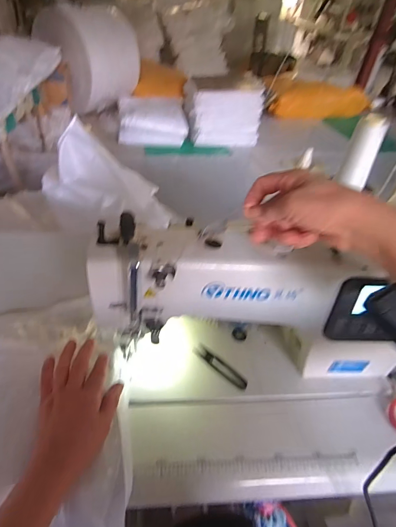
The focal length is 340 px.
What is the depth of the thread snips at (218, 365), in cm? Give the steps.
Edges: (197, 347), (246, 388)
True span: about 10.2 cm
Apparent span = sqrt((246 - 197)^2 + (388 - 347)^2) = 64 px
Depth = focal length * true span / apparent span = 340 * 10.2 / 64 = 54.2 cm
